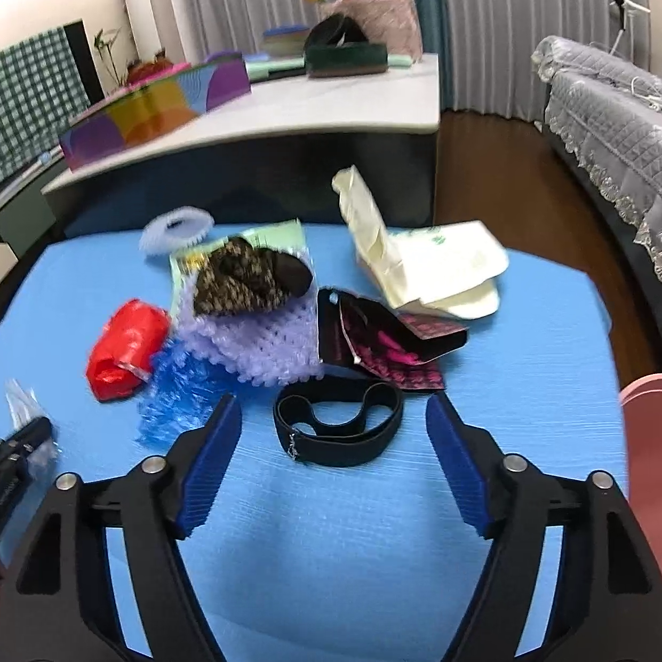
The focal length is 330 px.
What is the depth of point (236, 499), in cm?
14.6
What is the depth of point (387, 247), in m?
0.185
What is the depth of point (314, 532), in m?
0.132
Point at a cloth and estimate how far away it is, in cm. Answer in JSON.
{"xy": [310, 564], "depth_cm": 12.1}
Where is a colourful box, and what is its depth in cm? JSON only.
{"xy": [133, 116], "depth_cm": 26.8}
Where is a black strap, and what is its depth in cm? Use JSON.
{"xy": [337, 444], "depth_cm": 13.9}
